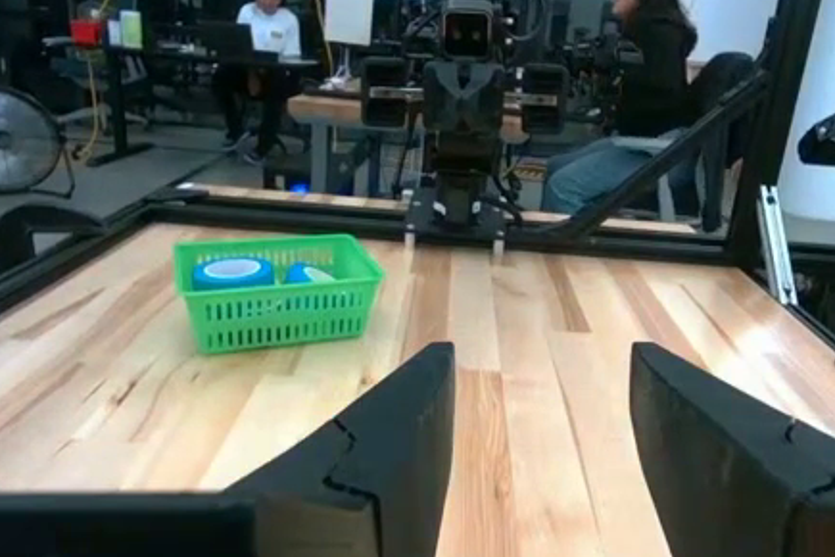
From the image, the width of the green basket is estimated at 13.9 centimetres.
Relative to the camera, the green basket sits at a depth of 47.4 centimetres.
